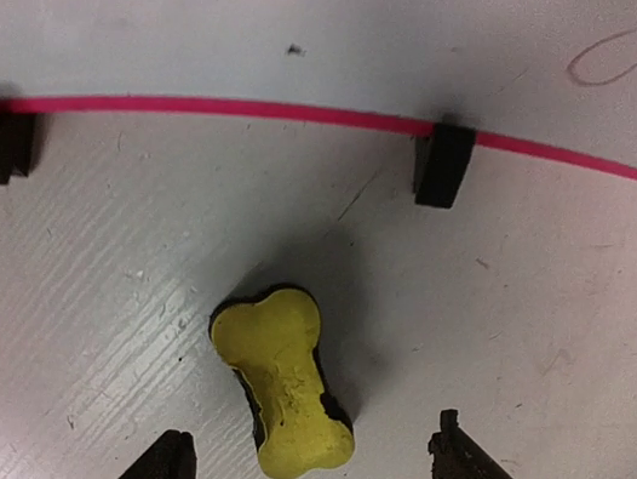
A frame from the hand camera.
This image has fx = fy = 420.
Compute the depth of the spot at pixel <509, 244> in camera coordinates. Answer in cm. 16.3 cm
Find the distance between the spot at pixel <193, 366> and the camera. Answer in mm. 151 mm
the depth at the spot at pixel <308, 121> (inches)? 5.8 in
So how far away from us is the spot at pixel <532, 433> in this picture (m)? 0.176 m
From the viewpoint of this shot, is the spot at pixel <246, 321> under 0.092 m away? no
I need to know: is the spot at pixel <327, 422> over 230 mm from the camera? no
